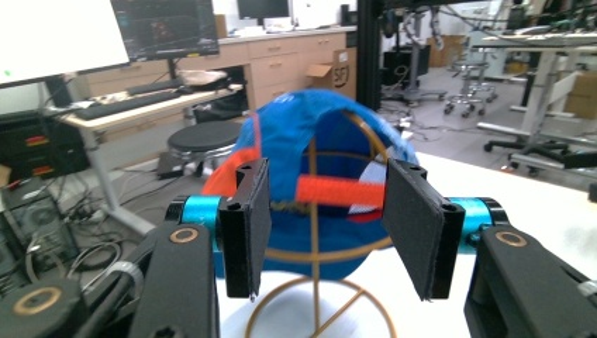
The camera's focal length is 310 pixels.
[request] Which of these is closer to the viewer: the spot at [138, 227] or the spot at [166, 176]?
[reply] spot at [138, 227]
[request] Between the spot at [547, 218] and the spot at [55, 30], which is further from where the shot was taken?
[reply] spot at [55, 30]
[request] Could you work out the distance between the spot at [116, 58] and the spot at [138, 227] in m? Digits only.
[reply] 0.84
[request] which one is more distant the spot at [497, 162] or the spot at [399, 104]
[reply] spot at [399, 104]
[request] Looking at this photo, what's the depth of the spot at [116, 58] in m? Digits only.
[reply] 1.48
